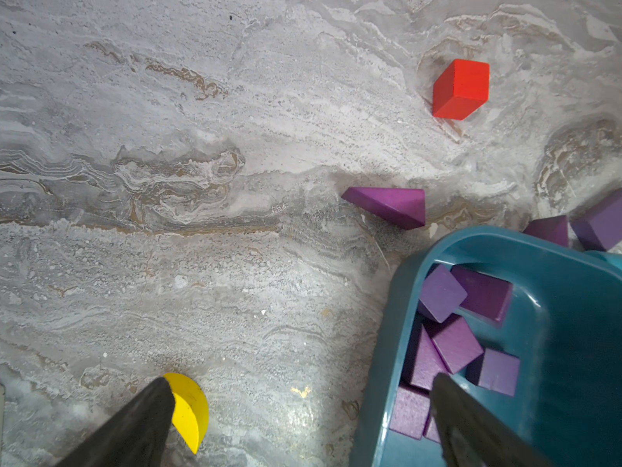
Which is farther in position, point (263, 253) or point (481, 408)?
point (263, 253)

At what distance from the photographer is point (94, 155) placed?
0.205m

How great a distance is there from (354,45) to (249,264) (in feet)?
0.660

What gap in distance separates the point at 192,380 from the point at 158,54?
25.0 cm

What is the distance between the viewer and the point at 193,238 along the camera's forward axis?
0.679 feet

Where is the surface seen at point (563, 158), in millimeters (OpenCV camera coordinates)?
(228, -63, 247)

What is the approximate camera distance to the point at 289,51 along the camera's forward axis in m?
0.229

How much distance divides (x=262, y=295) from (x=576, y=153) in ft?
1.001

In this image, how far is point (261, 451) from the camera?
198 mm

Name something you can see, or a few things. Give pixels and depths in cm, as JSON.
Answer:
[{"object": "purple wedge", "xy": [391, 206], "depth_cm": 19.6}, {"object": "yellow half-disc", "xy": [189, 408], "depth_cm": 17.3}]

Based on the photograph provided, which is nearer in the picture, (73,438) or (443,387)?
(443,387)

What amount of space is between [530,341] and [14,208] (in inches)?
16.88

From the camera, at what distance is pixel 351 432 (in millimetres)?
206

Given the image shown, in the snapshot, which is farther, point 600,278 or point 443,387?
point 600,278

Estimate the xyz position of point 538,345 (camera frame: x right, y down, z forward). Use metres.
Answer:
(0.188, 0.087, 0.222)

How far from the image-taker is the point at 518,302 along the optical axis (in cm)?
22.6

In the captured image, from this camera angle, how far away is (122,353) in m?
0.194

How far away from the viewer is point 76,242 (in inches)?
7.80
